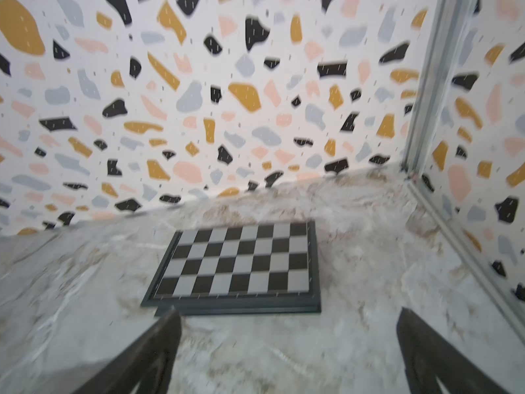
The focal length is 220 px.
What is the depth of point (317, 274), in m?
0.30
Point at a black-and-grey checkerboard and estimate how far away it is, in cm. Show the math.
Pixel: (223, 267)
Endpoints: (158, 270), (317, 266)
Size in pixels = √((317 - 158)² + (270 - 266)²) = 159 px
True size ≈ 24.4 cm
Depth = focal length × true size / size in pixels = 220 × 24.4 / 159 = 33.8 cm
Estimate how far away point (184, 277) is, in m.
0.33
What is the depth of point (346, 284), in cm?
31.9
